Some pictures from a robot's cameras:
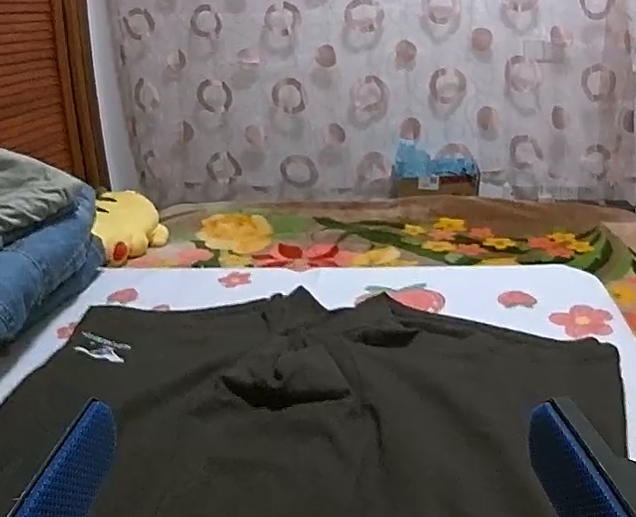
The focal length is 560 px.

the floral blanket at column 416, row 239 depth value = 138 cm
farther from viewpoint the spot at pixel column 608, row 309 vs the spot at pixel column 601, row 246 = The spot at pixel column 601, row 246
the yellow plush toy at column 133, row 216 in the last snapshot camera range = 136 cm
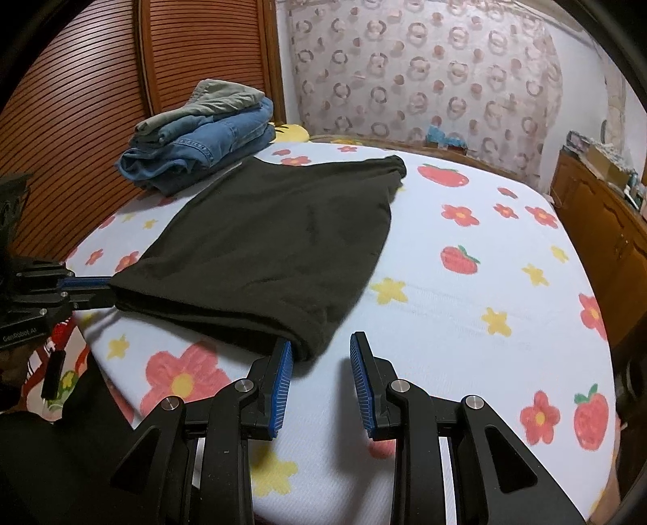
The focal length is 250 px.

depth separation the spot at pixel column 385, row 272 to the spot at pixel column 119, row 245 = 6 cm
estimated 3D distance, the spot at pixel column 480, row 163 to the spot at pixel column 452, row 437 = 150 cm
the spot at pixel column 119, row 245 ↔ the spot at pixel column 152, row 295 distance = 17 cm
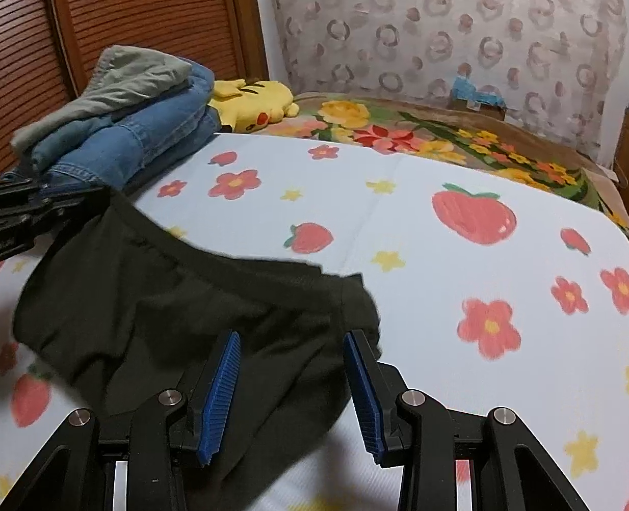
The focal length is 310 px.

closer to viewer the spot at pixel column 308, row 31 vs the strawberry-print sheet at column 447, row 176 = The strawberry-print sheet at column 447, row 176
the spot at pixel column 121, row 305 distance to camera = 16 cm
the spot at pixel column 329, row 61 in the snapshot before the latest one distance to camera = 155 cm
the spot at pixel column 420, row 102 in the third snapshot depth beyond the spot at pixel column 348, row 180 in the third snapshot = 146 cm
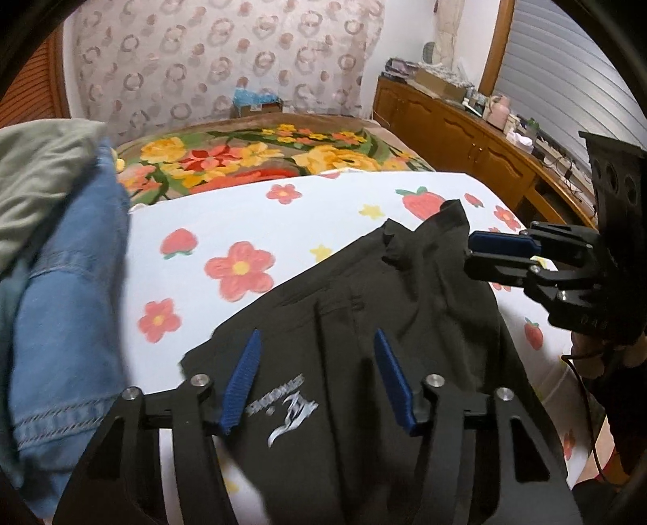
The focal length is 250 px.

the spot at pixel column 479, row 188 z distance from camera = 34 cm
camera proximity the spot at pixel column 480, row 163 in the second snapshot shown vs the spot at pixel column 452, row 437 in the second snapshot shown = The spot at pixel column 452, row 437 in the second snapshot shown
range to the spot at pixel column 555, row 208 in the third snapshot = 25 cm
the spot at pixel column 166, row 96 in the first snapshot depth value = 234 cm
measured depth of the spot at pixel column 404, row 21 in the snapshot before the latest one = 146 cm
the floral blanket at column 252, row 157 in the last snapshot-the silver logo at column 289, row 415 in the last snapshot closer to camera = The silver logo
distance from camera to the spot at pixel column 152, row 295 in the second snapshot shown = 16 cm
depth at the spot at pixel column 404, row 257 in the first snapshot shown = 129 cm
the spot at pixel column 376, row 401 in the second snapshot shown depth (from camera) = 7 cm
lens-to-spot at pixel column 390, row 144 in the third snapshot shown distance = 97 cm
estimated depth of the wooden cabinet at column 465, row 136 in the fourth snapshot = 114 cm
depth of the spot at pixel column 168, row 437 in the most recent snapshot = 10 cm
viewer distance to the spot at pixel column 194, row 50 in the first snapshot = 223 cm
